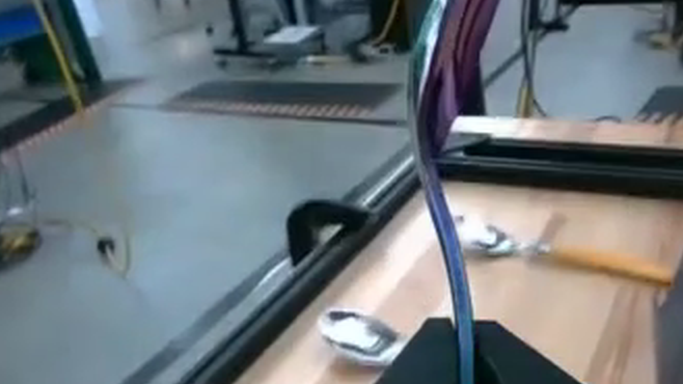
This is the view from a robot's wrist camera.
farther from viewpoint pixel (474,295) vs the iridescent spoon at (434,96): pixel (474,295)
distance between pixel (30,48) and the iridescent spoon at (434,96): 5.15 metres
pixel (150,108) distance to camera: 4.18 metres
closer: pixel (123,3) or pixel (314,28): pixel (314,28)
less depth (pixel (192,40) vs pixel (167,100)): pixel (167,100)
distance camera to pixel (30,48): 4.73 metres
